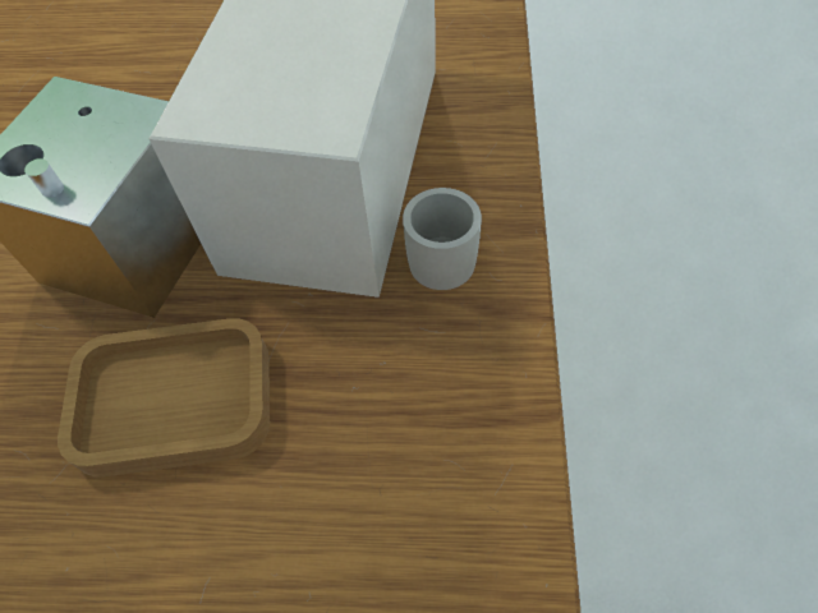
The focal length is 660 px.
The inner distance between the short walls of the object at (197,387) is 2.6 inches.
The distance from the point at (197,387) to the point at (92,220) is 2.9 inches.
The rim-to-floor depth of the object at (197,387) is 0.3 inches.
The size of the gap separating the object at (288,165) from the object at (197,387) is 1.0 inches.
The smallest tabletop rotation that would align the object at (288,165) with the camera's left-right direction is 79°.
